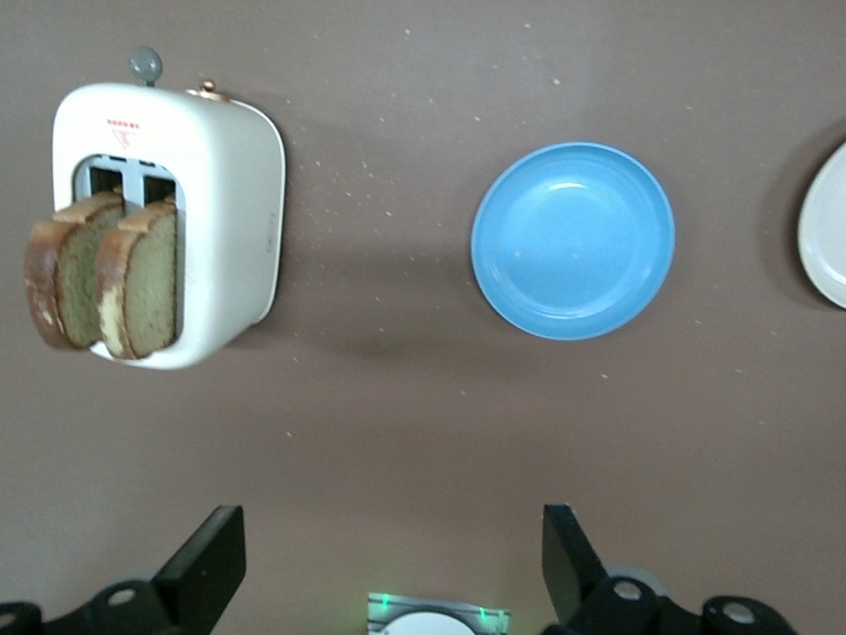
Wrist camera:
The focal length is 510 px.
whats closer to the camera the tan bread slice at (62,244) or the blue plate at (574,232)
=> tan bread slice
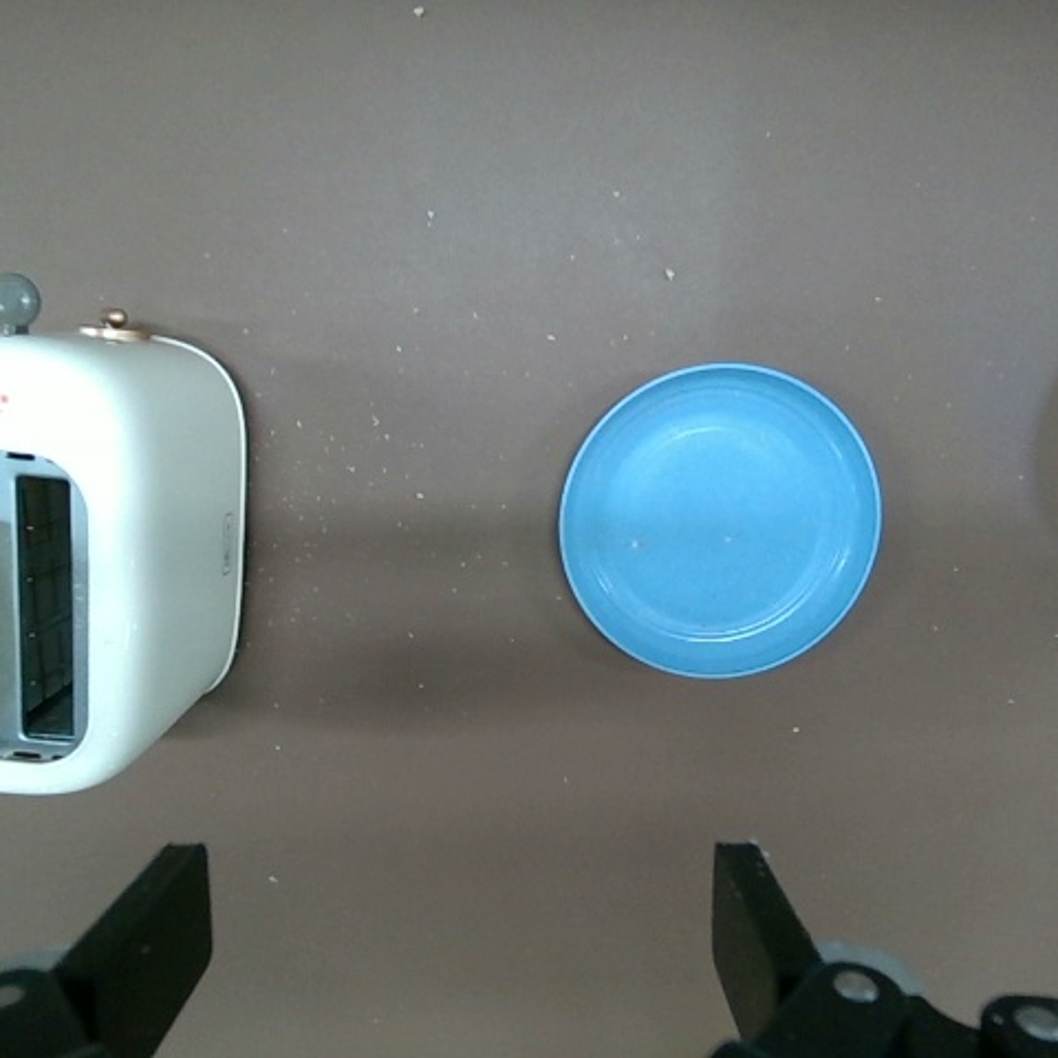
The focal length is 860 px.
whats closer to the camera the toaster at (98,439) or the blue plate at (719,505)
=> toaster
